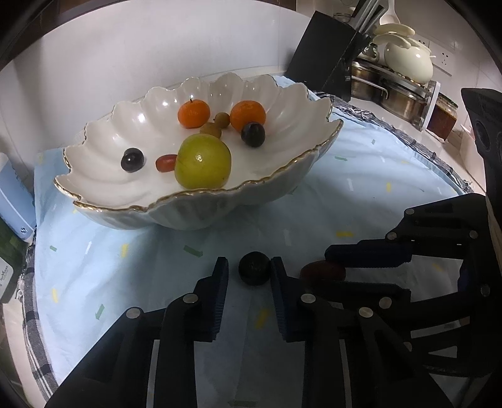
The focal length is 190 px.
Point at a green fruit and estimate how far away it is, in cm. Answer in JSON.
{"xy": [204, 159], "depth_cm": 13.4}
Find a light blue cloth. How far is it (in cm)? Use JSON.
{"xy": [356, 193], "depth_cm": 17.0}
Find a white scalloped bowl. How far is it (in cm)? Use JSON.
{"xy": [114, 197], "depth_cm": 14.3}
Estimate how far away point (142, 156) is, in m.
0.187
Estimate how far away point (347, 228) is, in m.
0.146
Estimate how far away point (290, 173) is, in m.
0.097
